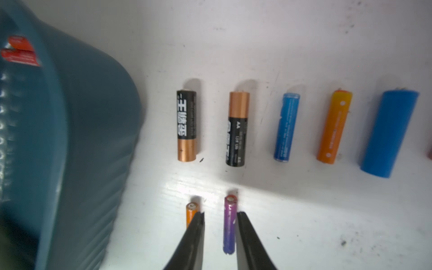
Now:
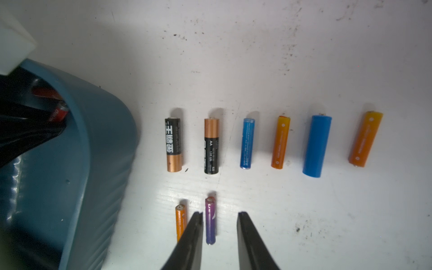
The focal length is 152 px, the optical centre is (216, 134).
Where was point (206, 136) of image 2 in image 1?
[232, 116]
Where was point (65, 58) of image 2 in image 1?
[51, 11]
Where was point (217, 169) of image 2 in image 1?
[243, 160]
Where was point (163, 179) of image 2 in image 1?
[172, 170]
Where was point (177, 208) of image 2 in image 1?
[188, 206]
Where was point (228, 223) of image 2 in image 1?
hidden
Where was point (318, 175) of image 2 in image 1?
[386, 174]
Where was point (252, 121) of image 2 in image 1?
[297, 96]
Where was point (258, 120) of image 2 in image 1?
[304, 96]
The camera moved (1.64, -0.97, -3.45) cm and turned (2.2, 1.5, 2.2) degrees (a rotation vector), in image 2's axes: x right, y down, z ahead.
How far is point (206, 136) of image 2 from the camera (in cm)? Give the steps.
In image 1: (232, 116)
Lens distortion: small
Without the rotation = (232, 116) rotated by (-2.2, -1.5, -2.2) degrees = (227, 121)
Disparity in x = 227 − 206 = 21 px
Pixels from centre = 227 − 216 = 11 px
Depth = (focal length × move right − pixels from centre × move ahead) / disparity = (152 × 1.64 − 11 × (-3.45)) / 21 = (249.28 − (-37.95)) / 21 = 287.23 / 21 = 13.7 cm
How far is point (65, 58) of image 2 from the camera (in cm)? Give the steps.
In image 1: (51, 11)
Lens distortion: small, but non-square pixels can throw off triangulation
Depth ≈ 15.9 cm
